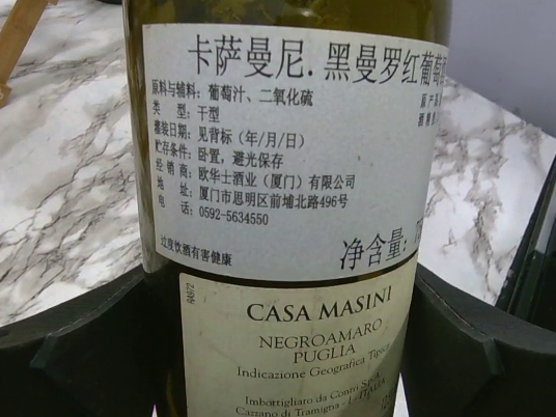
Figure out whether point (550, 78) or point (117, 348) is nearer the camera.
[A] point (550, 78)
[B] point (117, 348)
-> [B]
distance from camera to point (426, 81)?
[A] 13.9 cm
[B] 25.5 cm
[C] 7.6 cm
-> [C]
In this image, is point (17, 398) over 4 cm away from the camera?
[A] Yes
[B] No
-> [A]
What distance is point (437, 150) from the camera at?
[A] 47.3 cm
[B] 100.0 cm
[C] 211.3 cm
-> [A]
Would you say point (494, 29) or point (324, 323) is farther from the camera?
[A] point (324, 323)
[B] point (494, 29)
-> [B]
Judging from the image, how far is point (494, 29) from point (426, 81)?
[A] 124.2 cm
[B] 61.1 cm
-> [B]
